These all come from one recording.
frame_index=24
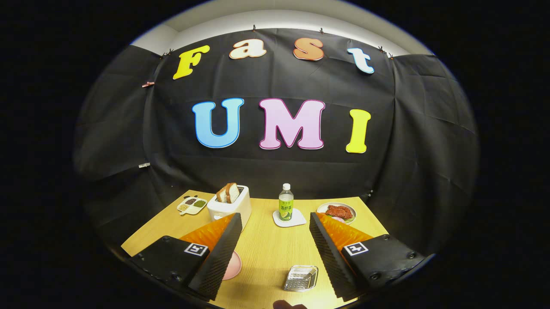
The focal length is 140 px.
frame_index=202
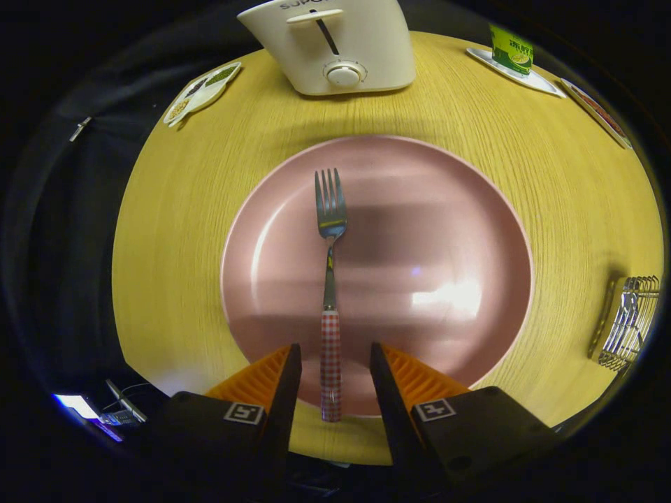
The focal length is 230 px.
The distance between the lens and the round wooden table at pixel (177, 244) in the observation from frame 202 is 210 mm.
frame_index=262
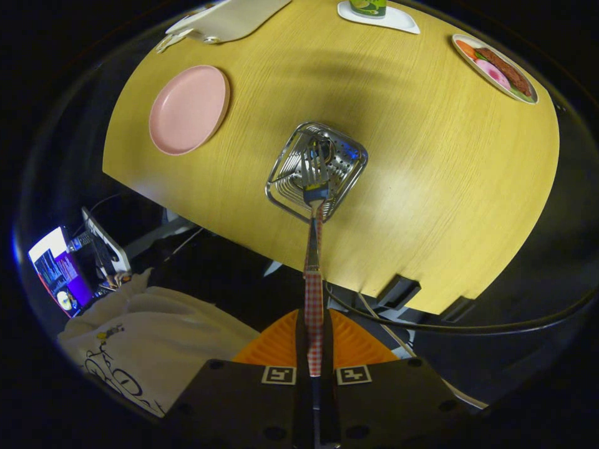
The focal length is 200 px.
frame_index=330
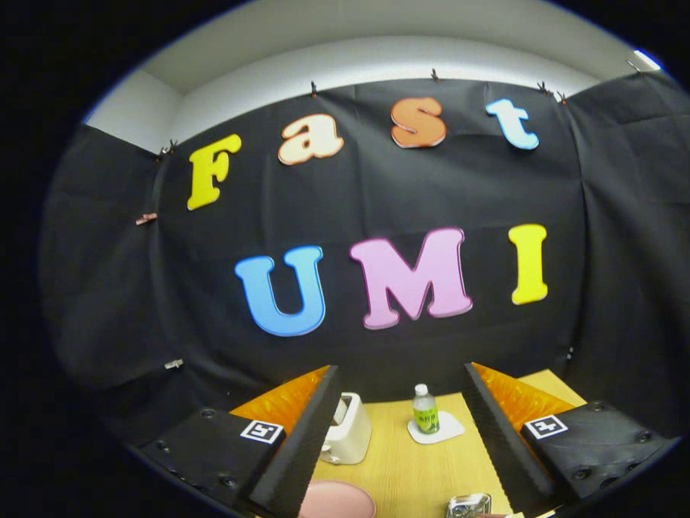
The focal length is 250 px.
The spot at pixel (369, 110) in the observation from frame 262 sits 221 mm from the camera.
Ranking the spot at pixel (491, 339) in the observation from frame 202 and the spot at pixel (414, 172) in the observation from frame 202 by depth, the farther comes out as the spot at pixel (414, 172) in the observation from frame 202.
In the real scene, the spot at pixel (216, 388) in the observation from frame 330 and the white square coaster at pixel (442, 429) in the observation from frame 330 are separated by 1018 mm, point to point.
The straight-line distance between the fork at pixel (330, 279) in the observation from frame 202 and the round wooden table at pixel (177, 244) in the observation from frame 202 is 183 mm.
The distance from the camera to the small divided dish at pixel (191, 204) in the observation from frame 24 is 659 mm.
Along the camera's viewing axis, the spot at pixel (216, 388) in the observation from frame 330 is 937 mm out.
